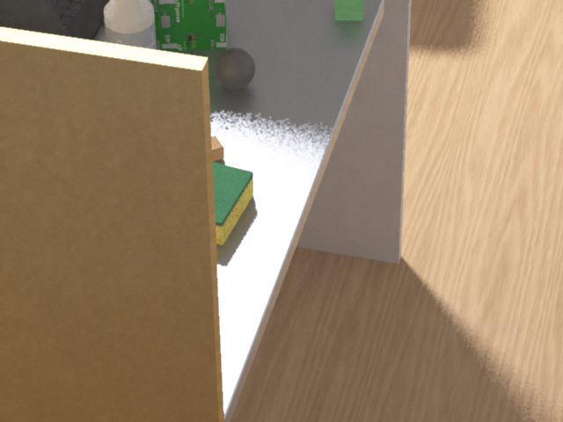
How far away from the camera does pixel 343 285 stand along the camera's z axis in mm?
3261

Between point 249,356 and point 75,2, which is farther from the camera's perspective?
point 75,2

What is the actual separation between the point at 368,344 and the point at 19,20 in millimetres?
907

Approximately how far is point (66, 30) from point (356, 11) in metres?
0.422

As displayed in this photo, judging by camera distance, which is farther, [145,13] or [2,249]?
[145,13]

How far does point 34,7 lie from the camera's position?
2.498 metres

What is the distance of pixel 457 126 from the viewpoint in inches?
141.02

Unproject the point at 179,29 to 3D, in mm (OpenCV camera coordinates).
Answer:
(-141, -252, 2652)

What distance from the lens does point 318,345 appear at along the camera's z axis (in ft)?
10.344

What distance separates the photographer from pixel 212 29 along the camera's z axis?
8.706 feet

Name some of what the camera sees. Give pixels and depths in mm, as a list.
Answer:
- ball [234, 69]: 2569 mm

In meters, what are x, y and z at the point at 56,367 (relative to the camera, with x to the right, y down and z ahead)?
(-0.246, 0.171, 2.091)

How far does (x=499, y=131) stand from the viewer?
140.50 inches

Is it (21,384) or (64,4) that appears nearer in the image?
(21,384)

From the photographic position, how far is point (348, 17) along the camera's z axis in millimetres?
2720

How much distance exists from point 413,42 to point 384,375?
913 millimetres

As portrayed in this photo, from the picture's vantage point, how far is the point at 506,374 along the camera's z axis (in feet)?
10.165

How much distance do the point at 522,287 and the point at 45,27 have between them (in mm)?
1068
